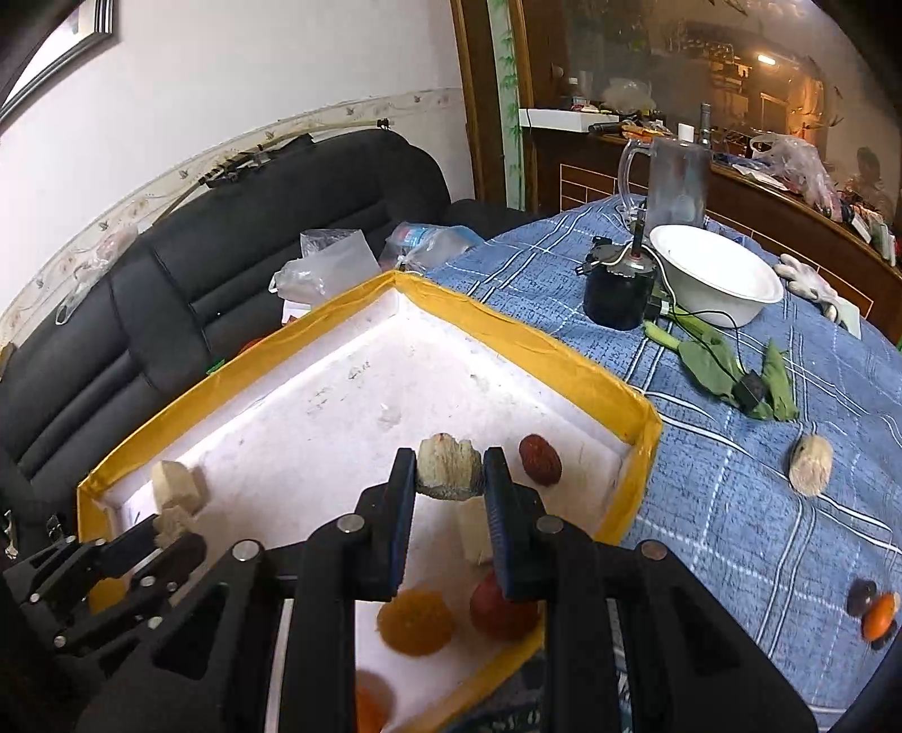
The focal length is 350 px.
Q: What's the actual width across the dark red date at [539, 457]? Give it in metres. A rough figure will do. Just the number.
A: 0.02
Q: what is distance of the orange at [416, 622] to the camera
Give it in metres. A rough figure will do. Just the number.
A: 0.11
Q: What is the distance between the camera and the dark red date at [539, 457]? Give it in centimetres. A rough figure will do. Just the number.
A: 18
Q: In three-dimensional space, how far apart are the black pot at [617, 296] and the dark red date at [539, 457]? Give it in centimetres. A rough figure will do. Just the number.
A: 15
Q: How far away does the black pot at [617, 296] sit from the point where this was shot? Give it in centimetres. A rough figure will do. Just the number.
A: 24
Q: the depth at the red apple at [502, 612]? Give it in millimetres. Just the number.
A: 115
